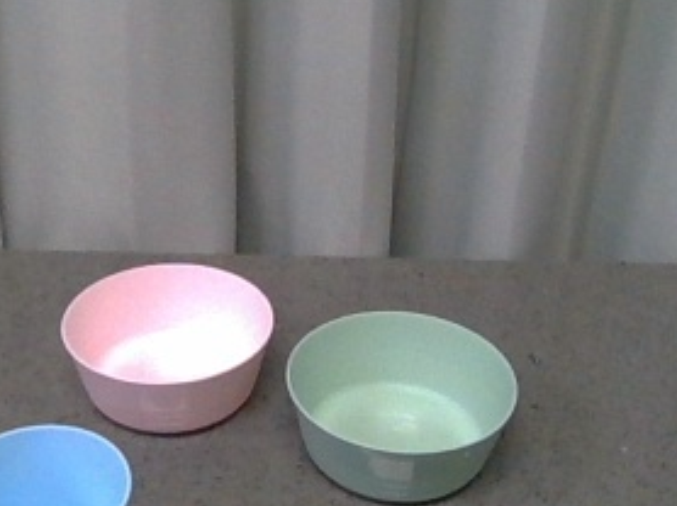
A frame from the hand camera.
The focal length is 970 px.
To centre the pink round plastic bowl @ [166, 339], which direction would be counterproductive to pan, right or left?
Right.
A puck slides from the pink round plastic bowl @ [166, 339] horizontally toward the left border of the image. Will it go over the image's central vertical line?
No.
